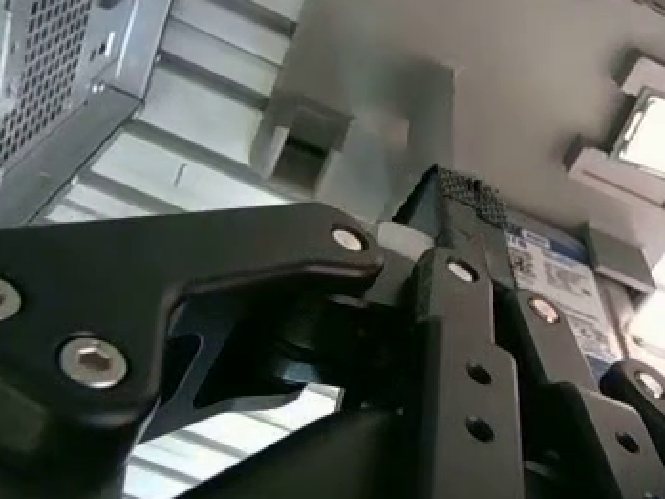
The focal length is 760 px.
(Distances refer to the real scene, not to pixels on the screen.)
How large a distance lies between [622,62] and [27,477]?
323 mm

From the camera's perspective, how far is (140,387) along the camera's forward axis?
7.7 centimetres

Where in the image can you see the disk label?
(560, 287)

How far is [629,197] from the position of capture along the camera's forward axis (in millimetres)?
357

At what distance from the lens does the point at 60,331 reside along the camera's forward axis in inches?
3.09

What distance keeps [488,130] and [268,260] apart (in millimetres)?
275

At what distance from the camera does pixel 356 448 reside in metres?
0.086

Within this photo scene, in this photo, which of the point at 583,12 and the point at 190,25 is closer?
the point at 583,12

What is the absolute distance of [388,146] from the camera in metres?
0.373

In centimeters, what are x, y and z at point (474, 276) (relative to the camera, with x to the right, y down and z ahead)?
(2.4, 0.4, 12.5)

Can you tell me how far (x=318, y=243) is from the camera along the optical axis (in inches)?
4.46

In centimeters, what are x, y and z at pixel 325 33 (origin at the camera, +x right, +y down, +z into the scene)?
(-0.2, -9.9, 34.9)

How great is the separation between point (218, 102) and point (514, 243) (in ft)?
0.525

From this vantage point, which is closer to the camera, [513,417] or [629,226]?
[513,417]

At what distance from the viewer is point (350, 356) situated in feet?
0.377

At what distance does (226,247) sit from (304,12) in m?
0.265

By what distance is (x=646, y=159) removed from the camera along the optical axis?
0.344m

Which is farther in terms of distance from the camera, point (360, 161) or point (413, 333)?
point (360, 161)
